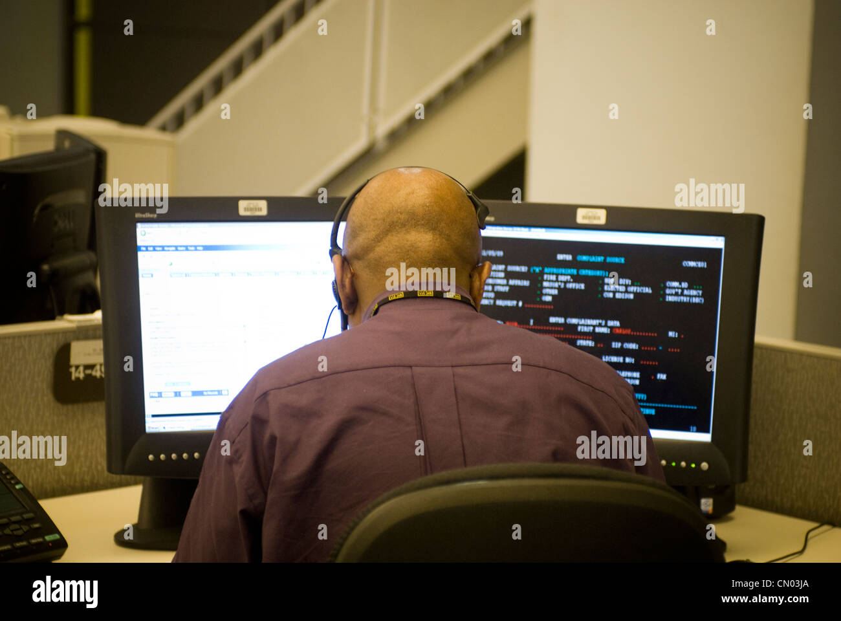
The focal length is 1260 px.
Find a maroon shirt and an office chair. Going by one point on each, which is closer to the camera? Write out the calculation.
Maroon shirt: pixel (385, 416), depth: about 142.5 cm
Office chair: pixel (530, 517), depth: about 119.8 cm
Depths: 119.8 < 142.5
Answer: office chair
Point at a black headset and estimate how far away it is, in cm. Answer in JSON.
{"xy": [347, 206], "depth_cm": 173.9}
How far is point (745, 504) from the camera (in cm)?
207.4
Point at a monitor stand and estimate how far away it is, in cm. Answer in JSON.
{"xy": [159, 514], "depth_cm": 188.3}
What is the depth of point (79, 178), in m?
2.302
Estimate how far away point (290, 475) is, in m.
1.418
